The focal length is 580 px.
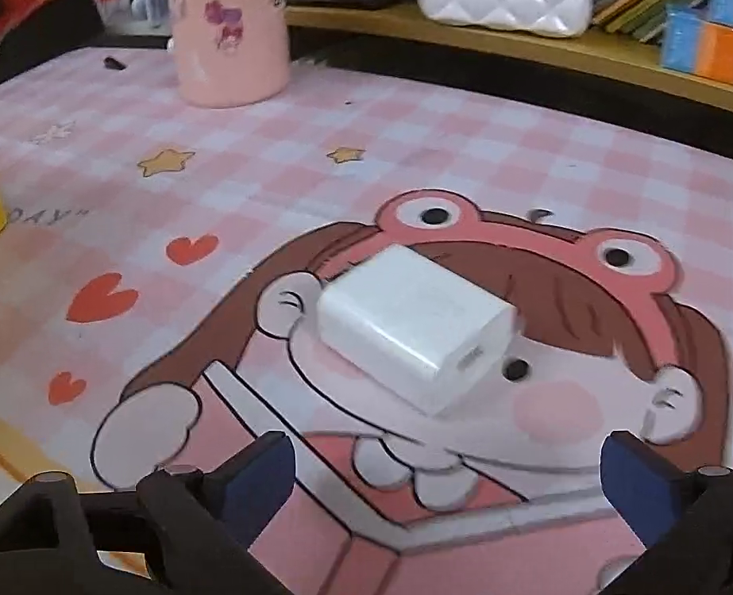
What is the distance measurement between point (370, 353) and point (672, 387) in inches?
4.26

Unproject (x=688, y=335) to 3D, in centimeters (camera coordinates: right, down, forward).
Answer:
(12.6, 1.5, 21.0)

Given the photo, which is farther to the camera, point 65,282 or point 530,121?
point 530,121

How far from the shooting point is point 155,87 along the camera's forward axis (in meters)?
0.46

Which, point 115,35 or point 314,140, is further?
point 115,35

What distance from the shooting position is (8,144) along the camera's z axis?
0.40 metres

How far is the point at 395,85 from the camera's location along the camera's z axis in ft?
1.37

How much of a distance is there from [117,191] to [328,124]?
0.14 m

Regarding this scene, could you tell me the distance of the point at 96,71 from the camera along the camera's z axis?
0.52 meters

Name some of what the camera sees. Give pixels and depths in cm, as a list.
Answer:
- white charger cube [414, 327]: 18.5 cm
- pink cartoon mat [623, 167]: 31.5 cm

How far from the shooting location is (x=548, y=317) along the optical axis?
0.22 metres

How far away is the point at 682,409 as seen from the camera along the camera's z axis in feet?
0.60

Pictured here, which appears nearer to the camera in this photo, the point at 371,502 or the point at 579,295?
the point at 371,502

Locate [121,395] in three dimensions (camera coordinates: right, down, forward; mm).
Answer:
(-90, 35, 202)

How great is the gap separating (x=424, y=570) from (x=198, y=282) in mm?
156

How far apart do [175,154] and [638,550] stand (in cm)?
32.5

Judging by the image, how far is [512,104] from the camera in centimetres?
38.8

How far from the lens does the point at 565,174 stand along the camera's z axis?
0.31m
